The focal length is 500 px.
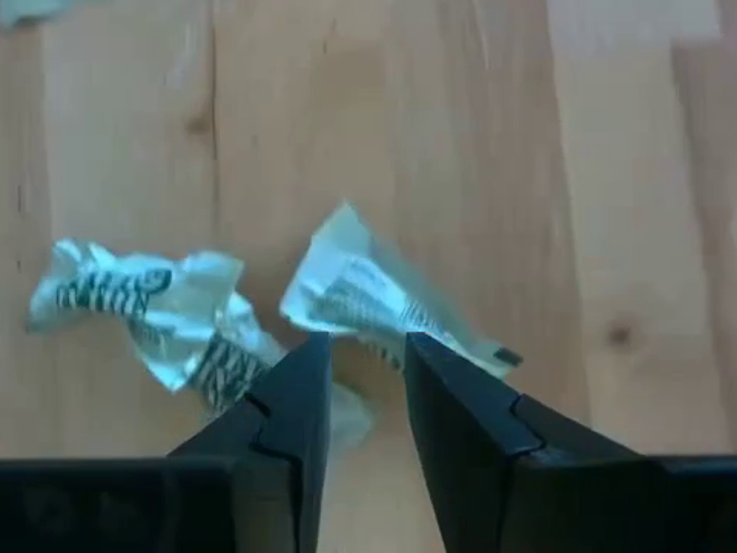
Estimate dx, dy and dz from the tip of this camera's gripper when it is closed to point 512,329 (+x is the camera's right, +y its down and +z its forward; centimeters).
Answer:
(3.3, -0.5, 1.8)

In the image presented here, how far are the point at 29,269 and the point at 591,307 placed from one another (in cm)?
14.3

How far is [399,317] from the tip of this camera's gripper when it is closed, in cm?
1.3

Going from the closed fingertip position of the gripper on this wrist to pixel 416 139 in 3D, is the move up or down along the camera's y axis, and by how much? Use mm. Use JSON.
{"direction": "up", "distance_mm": 53}

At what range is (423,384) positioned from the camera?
95 millimetres

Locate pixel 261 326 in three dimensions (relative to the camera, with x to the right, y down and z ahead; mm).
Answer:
(-27, 12, 125)

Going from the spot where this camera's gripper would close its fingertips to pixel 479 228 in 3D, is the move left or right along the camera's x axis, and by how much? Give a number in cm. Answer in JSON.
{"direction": "right", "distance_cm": 2.5}

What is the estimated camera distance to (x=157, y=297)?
0.364ft

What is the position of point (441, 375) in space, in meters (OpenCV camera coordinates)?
(0.012, 0.017, 0.087)

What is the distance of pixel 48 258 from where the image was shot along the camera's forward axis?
123mm

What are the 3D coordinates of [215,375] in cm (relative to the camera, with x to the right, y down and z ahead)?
(-3.5, 2.3, 11.3)

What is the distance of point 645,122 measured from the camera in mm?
131

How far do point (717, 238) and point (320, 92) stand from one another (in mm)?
107

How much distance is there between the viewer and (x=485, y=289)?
0.420 ft

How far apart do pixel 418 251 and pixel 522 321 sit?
3.1 cm

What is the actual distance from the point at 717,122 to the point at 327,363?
117 mm

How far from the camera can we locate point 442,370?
0.290ft

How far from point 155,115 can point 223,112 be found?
0.058 ft

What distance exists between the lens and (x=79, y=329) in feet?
0.402

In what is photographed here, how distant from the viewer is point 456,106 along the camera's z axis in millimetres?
129

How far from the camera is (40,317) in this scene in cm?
11.8

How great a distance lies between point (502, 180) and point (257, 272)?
0.066 metres
